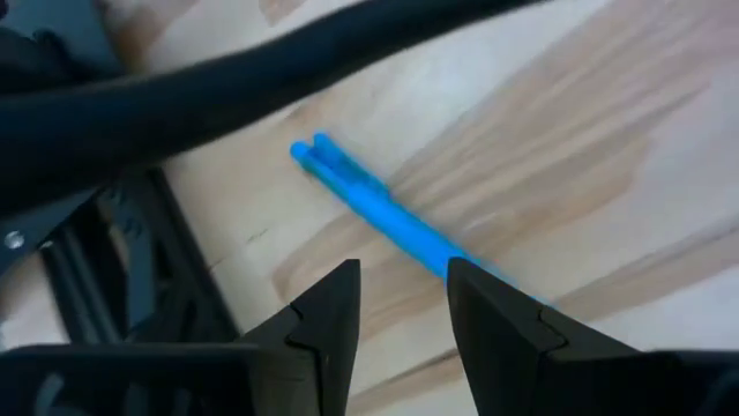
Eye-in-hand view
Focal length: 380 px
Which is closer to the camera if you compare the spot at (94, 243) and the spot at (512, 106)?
The nearer one is the spot at (512, 106).

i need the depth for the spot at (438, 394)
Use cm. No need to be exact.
Around 17 centimeters.

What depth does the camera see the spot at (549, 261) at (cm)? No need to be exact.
Its depth is about 15 centimeters.

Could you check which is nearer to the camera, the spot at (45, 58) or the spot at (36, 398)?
The spot at (36, 398) is in front.

